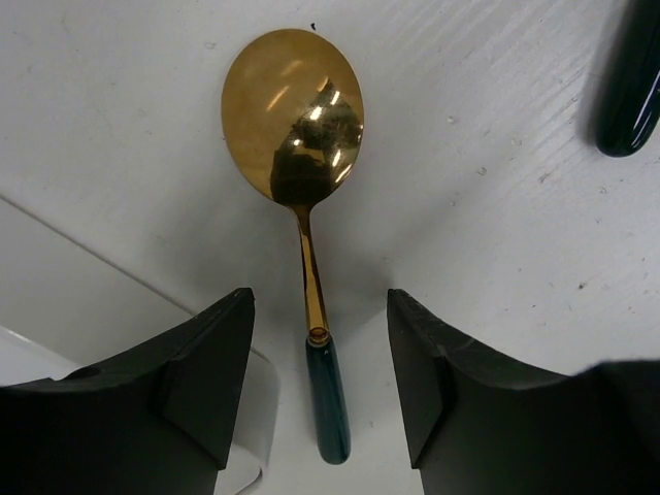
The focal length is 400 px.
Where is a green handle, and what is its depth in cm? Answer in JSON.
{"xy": [331, 418], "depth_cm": 17.5}
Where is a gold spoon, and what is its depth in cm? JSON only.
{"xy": [292, 98], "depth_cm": 11.0}
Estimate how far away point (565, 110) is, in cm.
11.6
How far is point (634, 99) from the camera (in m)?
0.11
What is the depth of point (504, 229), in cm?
13.7
